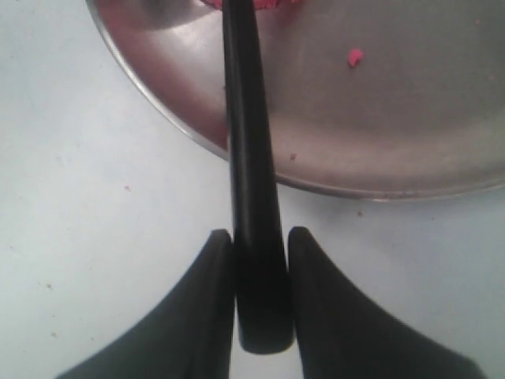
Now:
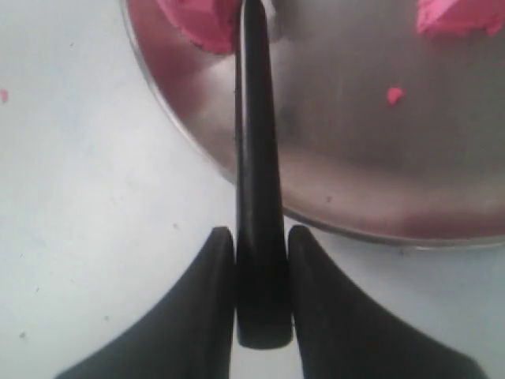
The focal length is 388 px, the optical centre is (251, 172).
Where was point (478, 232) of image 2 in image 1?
[436, 183]
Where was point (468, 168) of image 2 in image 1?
[426, 125]
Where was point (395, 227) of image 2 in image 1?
[358, 182]
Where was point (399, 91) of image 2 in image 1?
[359, 53]
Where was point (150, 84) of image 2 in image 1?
[107, 40]
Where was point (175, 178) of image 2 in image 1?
[134, 143]
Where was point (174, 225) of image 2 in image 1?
[132, 192]
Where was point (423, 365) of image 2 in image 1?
on the gripper
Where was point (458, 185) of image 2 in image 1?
[416, 141]
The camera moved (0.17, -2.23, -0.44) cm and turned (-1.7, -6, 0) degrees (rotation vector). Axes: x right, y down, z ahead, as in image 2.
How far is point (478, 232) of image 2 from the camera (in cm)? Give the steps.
Same point in image 1: (436, 183)
Lens distortion: small
With the camera's turn undone = (436, 183) rotated by (1.7, 6, 0) degrees = (489, 172)
Disparity in y = 172 - 232 = -60 px
Pixels from centre = 172 - 172 = 0 px
Depth = (focal length × move down - pixels from centre × move ahead) / disparity = (388 × (-2.23) - 0 × (-0.44)) / (-60) = (-865.24 - 0) / (-60) = -865.24 / (-60) = 14.4 cm
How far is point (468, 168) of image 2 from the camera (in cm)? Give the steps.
Same point in image 1: (426, 125)
Lens distortion: small
With the camera's turn undone = (426, 125) rotated by (1.7, 6, 0) degrees = (478, 110)
Disparity in y = 110 - 168 = -58 px
Pixels from centre = 110 - 172 = -62 px
Depth = (focal length × move down - pixels from centre × move ahead) / disparity = (388 × (-2.23) - (-62) × (-0.44)) / (-58) = (-865.24 - 27.28) / (-58) = -892.52 / (-58) = 15.4 cm
